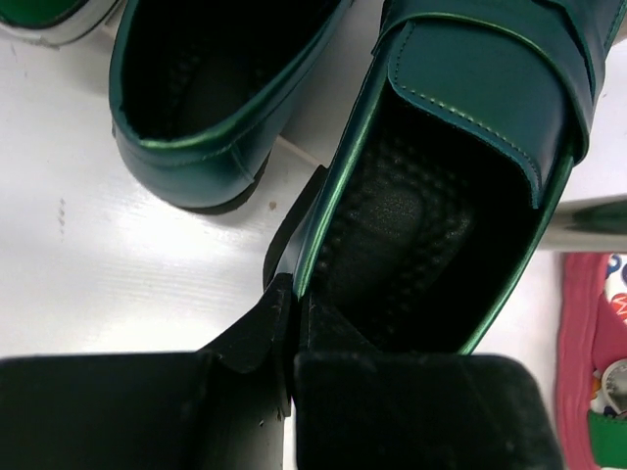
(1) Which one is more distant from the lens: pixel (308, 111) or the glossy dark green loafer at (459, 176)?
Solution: Pixel (308, 111)
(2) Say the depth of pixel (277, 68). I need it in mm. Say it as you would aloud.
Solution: Two hundred ten millimetres
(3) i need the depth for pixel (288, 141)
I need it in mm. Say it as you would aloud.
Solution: Two hundred fifty-one millimetres
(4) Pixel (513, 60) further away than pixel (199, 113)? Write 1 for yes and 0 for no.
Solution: 0
